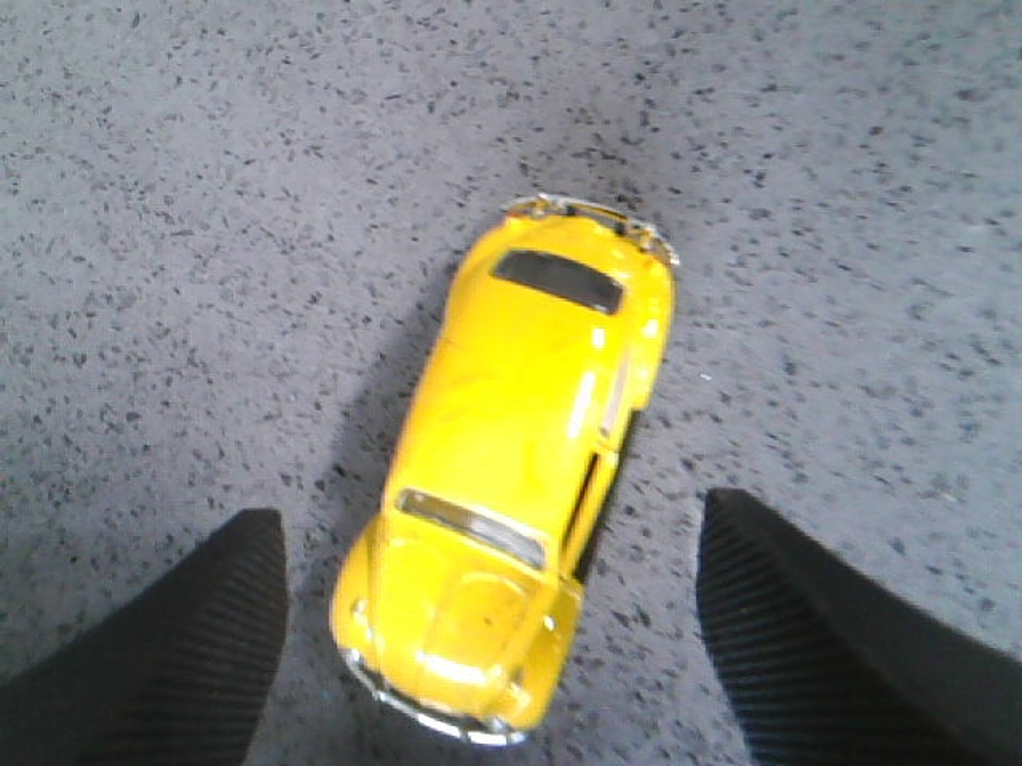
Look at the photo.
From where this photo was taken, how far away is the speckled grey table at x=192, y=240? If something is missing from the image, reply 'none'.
20.9 centimetres
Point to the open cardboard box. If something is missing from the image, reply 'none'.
none
